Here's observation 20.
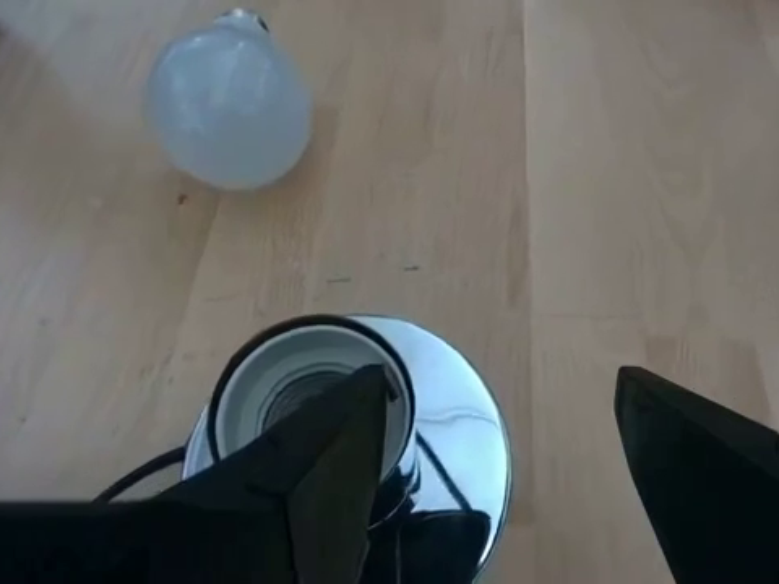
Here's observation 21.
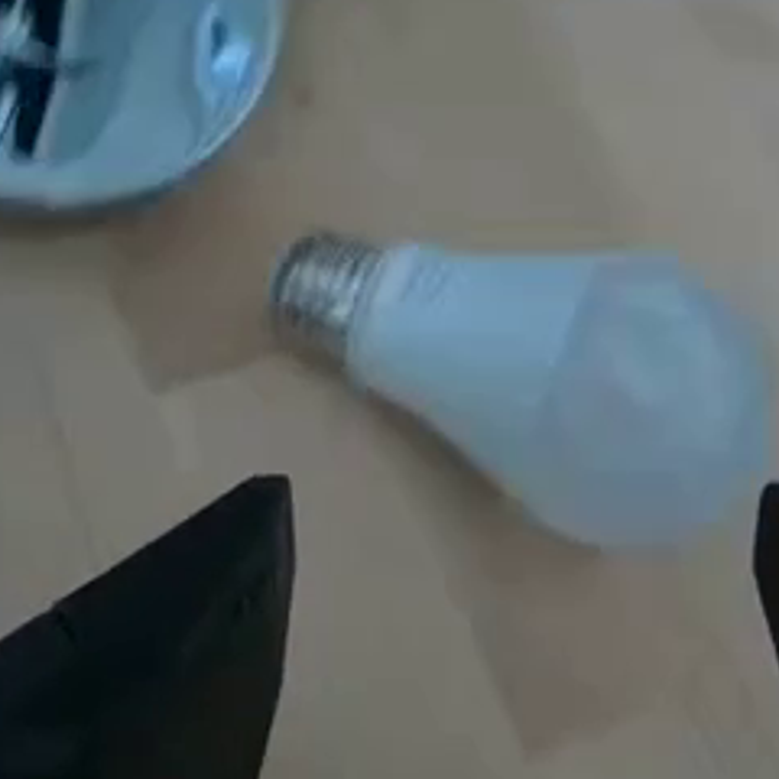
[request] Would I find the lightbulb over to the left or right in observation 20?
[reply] Left.
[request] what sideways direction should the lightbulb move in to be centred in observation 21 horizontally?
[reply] Left.
